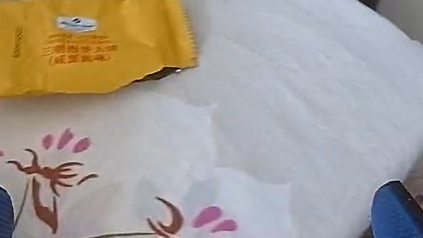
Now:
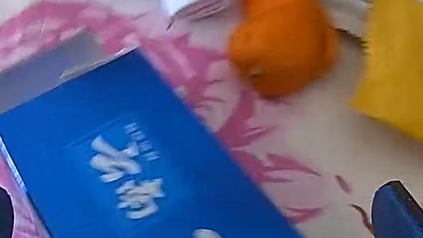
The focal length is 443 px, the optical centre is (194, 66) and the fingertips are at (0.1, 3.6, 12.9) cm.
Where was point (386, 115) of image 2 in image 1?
out of view
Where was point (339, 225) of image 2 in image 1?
[2, 179]
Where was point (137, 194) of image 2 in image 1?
out of view
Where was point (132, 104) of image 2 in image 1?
out of view
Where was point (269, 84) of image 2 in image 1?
out of view
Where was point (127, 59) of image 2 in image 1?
out of view
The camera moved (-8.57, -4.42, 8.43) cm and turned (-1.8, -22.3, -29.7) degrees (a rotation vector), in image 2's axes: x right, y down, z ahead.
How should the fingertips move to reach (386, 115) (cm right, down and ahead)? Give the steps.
Match in image 1: out of view, so can't triangulate
Estimated depth ≈ 16.1 cm
Right of the camera ≈ 7.5 cm
Down from the camera ≈ 1.9 cm
Offset = (right, down, depth) − fingertips = (7.5, 1.9, 16.1) − (0.1, 3.6, 12.9) = (7.4, -1.7, 3.2) cm
Between the fingers? no
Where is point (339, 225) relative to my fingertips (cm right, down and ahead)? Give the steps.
Match in image 1: (2, 179)
Lens distortion: too large to triangulate
Estimated depth ≈ 15.5 cm
Right of the camera ≈ 5.5 cm
Down from the camera ≈ 6.1 cm
Offset = (right, down, depth) − fingertips = (5.5, 6.1, 15.5) − (0.1, 3.6, 12.9) = (5.4, 2.5, 2.6) cm
Between the fingers? no
